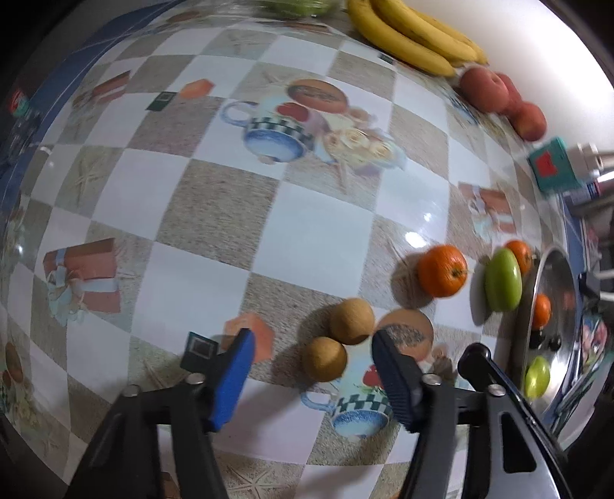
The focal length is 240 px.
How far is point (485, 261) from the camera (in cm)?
17.2
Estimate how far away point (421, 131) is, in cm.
17.2
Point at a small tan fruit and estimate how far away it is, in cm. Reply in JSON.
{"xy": [325, 356], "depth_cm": 11.5}
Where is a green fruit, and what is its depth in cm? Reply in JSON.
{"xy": [502, 279], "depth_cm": 14.5}
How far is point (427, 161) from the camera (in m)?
0.169
